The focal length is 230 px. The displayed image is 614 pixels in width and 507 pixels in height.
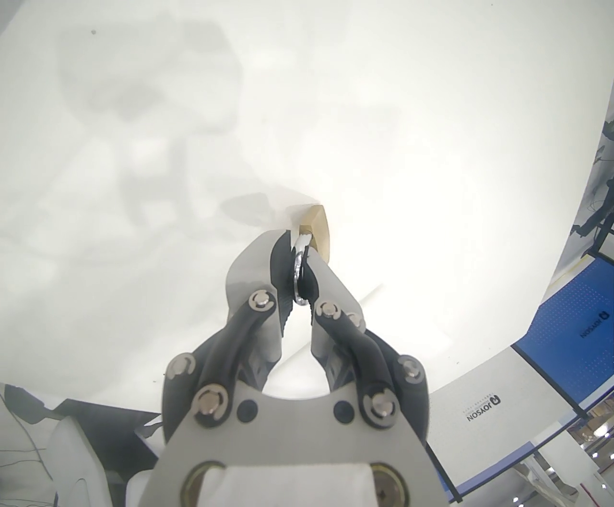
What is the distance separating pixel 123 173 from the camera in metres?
0.107

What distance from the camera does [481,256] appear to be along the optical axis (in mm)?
260

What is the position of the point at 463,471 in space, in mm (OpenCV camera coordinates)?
(1653, 2178, 2068)

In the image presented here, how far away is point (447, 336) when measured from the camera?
402mm

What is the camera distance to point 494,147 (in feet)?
0.541

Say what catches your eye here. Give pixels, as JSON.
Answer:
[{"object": "brass padlock", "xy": [320, 229]}]

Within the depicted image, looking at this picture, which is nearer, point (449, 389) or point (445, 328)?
point (445, 328)

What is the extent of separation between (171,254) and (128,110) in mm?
79

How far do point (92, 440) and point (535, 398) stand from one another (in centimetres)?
343.9

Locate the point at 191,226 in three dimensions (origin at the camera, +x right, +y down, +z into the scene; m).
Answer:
(-0.063, -0.016, 0.134)

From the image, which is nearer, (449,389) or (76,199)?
(76,199)

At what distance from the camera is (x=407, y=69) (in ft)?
0.375

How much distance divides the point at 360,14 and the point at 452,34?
56 millimetres

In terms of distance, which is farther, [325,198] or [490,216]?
[490,216]

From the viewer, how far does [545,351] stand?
2.213 m

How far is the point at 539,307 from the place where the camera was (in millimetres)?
2445

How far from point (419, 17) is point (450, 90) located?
45 millimetres

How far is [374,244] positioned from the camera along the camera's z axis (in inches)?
7.49
